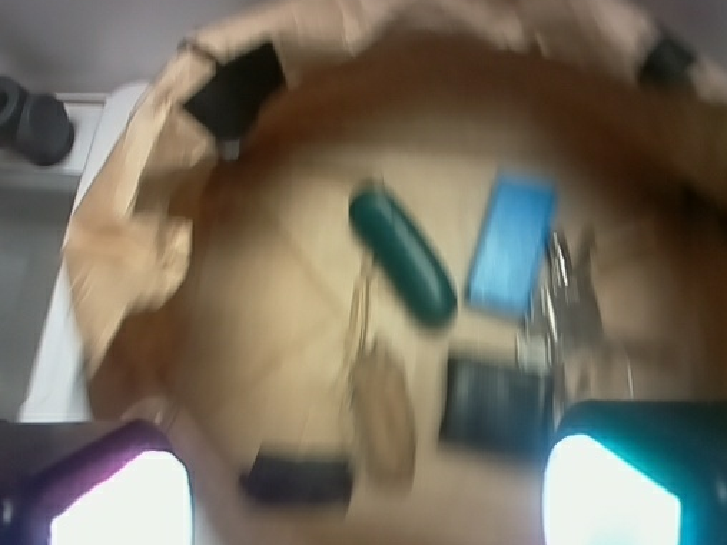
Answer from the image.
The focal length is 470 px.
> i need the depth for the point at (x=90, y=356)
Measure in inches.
around 5.8 inches
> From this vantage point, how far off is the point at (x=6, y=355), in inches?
around 13.7 inches
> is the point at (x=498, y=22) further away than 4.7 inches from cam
yes
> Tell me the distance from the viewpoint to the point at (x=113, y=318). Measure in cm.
around 14.8 centimeters
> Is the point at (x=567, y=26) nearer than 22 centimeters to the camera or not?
yes
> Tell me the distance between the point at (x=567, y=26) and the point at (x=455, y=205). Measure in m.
around 0.106 meters
